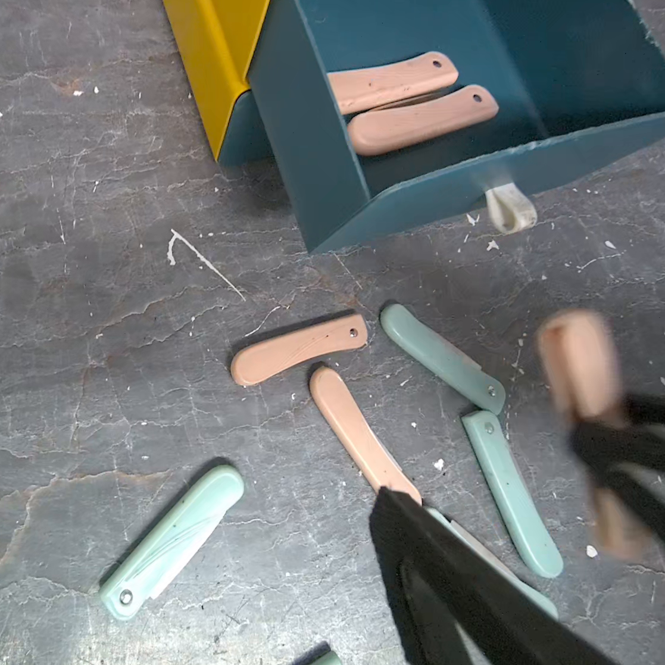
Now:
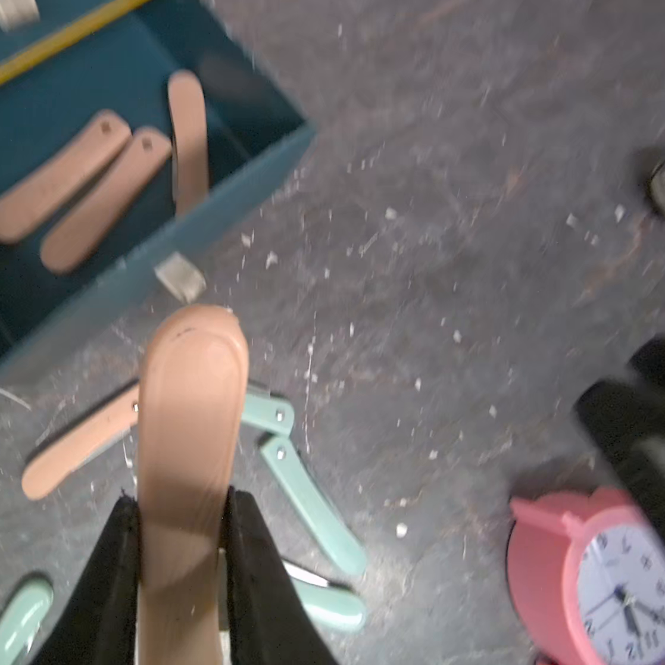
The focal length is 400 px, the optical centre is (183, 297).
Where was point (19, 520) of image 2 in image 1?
[217, 403]
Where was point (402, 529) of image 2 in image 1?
[592, 551]
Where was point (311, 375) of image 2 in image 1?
[518, 367]
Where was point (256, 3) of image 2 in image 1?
hidden
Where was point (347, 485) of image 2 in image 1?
[542, 486]
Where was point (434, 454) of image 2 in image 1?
hidden
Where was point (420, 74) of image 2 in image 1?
hidden
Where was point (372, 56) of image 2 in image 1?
hidden
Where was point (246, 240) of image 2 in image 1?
[473, 220]
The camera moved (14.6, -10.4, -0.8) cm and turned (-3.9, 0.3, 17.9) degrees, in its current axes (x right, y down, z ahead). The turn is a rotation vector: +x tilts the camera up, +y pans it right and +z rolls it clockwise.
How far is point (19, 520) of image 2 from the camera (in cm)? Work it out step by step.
Same point in image 1: (217, 403)
Lens distortion: small, but non-square pixels can throw off triangulation
Estimated depth ≈ 26.8 cm
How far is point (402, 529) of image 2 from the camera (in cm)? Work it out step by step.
Same point in image 1: (592, 551)
Lens distortion: small, but non-square pixels can throw off triangulation
Estimated depth ≈ 27.8 cm
